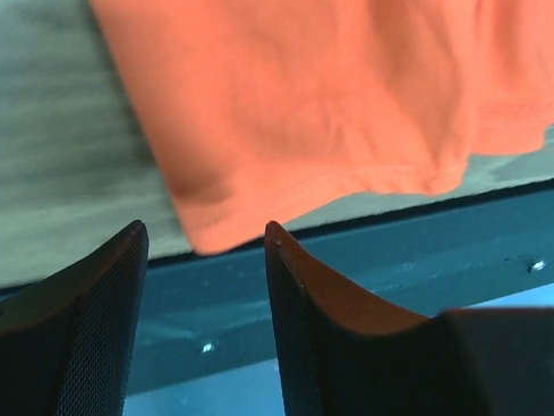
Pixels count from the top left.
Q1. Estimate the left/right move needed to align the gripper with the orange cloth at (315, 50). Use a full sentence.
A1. Laterally, the orange cloth at (315, 50) lies away from the gripper tips by 3.6 centimetres right.

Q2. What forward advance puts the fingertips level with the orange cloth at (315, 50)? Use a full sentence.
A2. Along the tool axis, the orange cloth at (315, 50) sits beyond the tool tip by 3.8 centimetres.

